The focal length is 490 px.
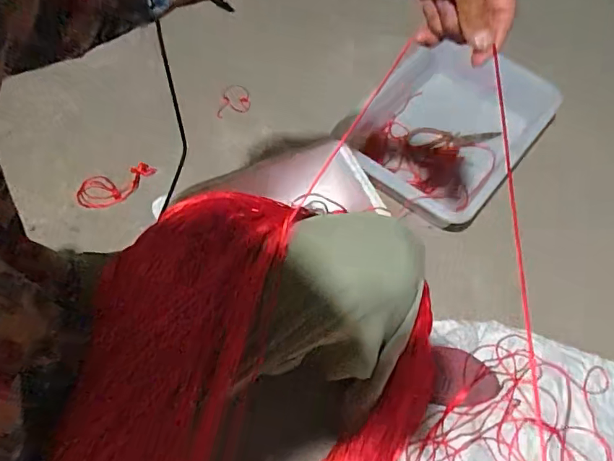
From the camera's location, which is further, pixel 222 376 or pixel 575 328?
pixel 575 328

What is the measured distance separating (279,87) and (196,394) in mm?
875

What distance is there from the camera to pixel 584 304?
4.552 ft

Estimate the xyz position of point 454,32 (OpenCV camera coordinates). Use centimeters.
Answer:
(12.2, -16.3, 40.5)

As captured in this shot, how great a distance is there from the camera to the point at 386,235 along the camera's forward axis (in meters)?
0.400

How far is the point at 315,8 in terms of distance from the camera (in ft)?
3.172

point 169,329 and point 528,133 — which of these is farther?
point 528,133

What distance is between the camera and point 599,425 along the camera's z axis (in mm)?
768

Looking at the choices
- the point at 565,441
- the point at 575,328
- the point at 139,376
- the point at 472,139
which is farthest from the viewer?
the point at 575,328

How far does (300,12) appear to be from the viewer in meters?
0.988

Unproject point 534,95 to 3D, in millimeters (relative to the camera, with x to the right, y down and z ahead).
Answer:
(479, -284, 1032)

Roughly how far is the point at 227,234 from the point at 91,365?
14.2 centimetres

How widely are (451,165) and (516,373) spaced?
419 mm

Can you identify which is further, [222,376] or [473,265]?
[473,265]

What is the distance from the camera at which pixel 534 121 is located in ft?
3.479

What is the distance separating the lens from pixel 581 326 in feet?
4.479

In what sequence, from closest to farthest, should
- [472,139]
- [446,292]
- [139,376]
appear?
[139,376] < [446,292] < [472,139]

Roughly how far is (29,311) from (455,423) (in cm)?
64.8

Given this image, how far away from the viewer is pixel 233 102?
1.081 m

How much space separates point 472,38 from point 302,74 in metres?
0.753

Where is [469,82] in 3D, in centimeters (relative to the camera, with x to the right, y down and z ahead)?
(33.0, -29.9, 99.5)

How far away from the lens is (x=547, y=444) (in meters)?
0.749
